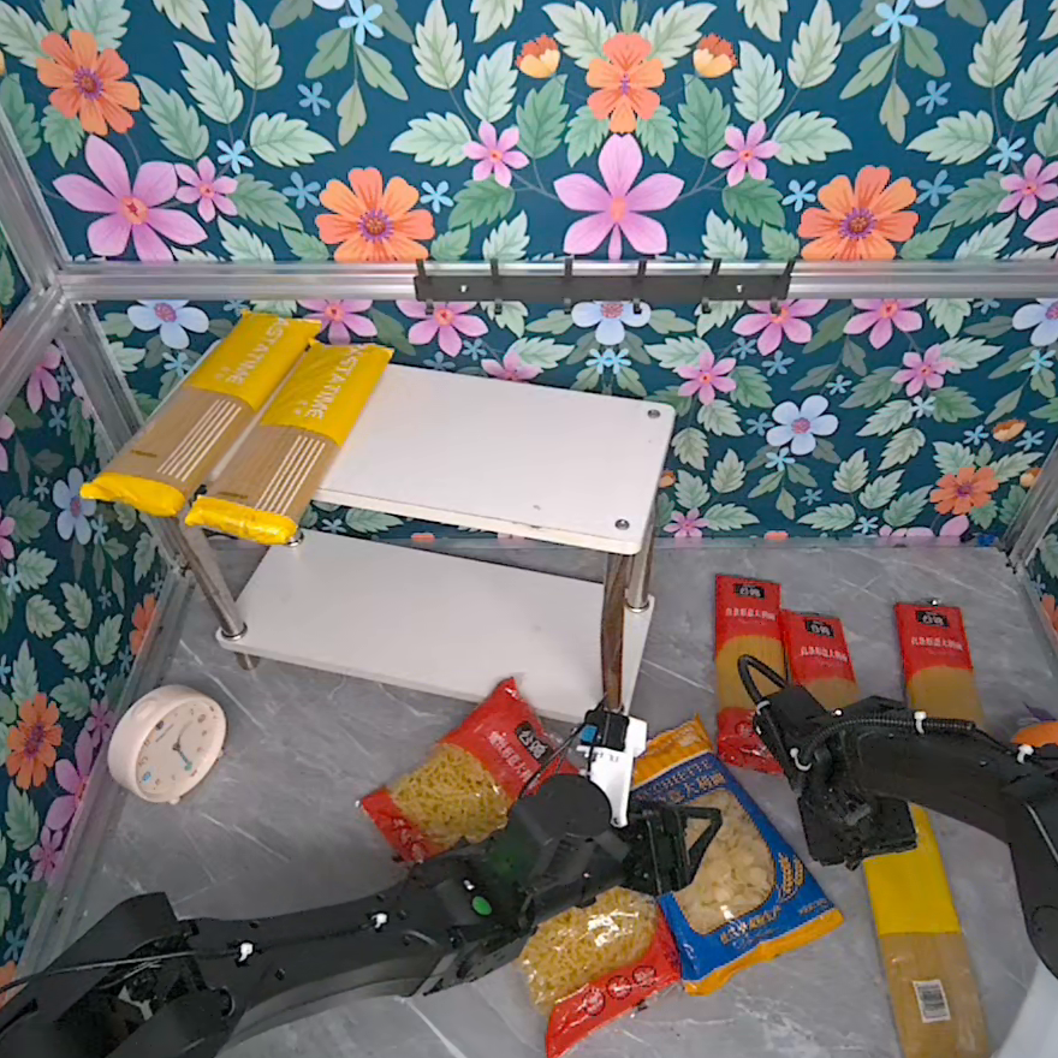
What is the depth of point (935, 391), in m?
1.084
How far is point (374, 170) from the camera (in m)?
0.867
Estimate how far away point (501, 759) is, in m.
0.942
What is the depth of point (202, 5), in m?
0.761
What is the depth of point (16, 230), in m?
0.892
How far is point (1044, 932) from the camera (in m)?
0.524
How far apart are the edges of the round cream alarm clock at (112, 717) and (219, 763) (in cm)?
13.3
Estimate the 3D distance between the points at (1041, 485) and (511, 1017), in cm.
94.7
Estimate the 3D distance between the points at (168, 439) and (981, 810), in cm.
73.2
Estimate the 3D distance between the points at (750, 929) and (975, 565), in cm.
64.0
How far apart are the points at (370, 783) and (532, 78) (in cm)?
73.0
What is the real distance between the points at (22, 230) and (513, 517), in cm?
60.4
